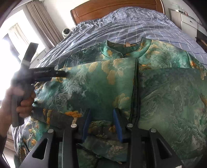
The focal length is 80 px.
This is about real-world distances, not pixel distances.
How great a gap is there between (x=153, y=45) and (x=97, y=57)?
0.168m

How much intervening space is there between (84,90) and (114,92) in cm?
5.5

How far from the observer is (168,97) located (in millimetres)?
98

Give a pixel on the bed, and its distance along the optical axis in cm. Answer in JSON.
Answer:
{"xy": [129, 26], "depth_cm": 46.1}

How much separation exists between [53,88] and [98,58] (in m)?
0.144

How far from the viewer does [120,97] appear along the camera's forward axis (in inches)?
4.56

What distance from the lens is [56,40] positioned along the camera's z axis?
1603 millimetres

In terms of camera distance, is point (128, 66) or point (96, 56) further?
point (96, 56)

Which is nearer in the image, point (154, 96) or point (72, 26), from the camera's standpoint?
point (154, 96)

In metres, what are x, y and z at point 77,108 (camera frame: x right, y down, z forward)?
(-0.043, 0.034, 0.134)

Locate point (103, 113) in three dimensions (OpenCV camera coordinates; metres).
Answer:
(0.003, 0.036, 0.118)

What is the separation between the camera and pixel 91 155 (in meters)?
0.086

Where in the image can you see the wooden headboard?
[103,9]

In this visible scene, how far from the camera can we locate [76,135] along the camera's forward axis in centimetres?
6.6

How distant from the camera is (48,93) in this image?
0.180 m

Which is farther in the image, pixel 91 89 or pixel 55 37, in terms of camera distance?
pixel 55 37

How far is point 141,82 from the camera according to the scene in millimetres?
129

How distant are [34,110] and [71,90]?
0.132 m

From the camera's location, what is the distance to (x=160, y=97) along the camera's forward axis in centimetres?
10.5
